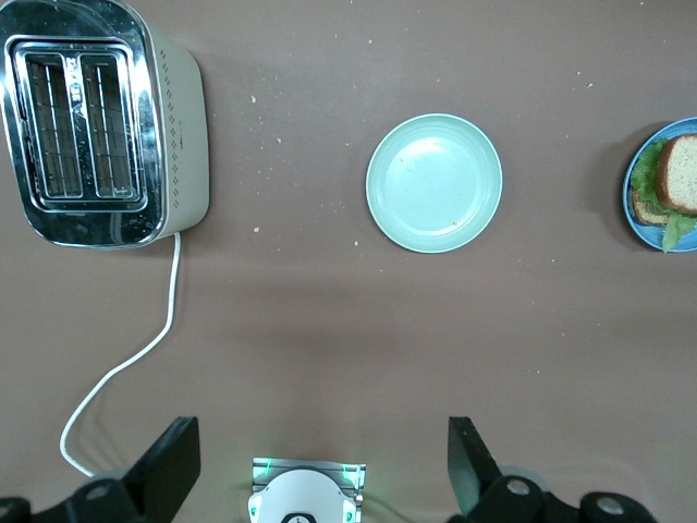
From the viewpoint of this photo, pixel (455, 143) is 0.60 m away.
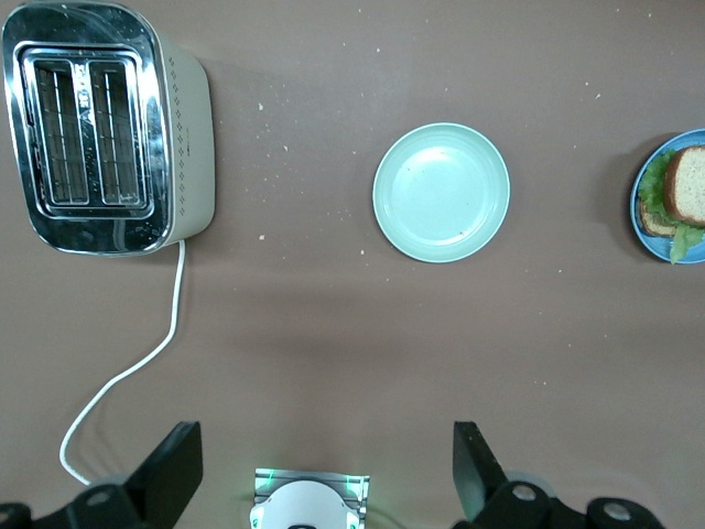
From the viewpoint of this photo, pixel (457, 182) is 0.62 m away.
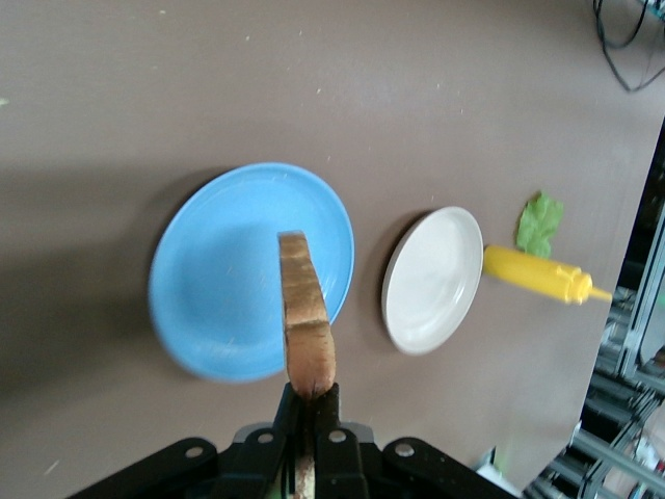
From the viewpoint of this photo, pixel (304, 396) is 0.14 m away.
